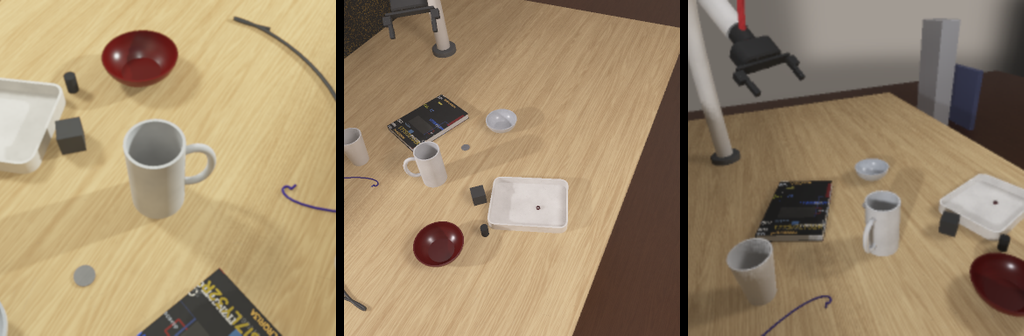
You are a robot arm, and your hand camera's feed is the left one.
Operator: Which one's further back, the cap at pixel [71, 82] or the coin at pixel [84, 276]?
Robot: cap
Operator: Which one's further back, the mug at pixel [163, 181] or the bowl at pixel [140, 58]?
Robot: bowl
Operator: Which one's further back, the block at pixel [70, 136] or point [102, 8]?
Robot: point [102, 8]
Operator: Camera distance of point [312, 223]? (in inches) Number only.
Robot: 19.8
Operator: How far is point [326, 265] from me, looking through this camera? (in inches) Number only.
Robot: 18.7
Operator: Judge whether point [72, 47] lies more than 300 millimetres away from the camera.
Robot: Yes.
